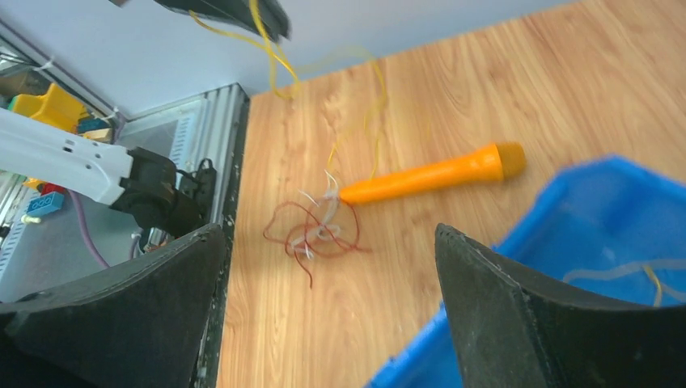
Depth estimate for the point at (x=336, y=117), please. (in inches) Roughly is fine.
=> The depth is 23 in.
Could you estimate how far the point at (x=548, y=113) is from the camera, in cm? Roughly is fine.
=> It's about 46 cm away.
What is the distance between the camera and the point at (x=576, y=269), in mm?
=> Close to 361 mm.
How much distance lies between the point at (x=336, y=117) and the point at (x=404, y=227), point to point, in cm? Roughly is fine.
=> Around 23 cm.
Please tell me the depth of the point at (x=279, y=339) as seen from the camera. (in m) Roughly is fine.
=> Roughly 0.43 m from the viewpoint.
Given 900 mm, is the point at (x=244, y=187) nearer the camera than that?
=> yes
